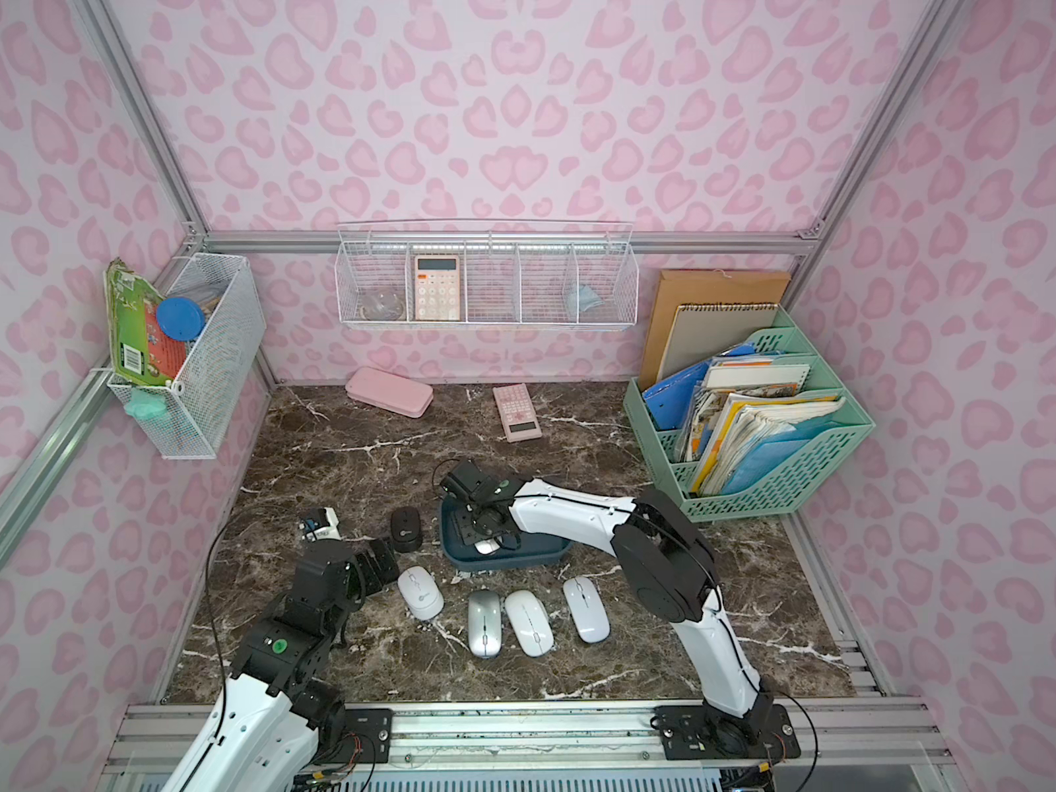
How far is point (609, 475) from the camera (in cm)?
105.1
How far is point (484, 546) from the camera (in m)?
0.937
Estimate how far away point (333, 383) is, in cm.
123.8
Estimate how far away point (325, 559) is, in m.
0.587
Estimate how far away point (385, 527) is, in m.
0.980
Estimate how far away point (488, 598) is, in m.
0.883
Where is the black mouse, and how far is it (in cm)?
(406, 522), 95.7 cm
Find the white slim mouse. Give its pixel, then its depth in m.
(532, 624), 0.830 m
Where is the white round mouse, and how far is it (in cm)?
(418, 588), 87.1 cm
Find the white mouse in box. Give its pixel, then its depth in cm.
(586, 606), 85.2 cm
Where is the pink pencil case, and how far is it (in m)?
(376, 387), 1.200 m
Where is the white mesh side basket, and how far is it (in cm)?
(190, 420), 74.6 cm
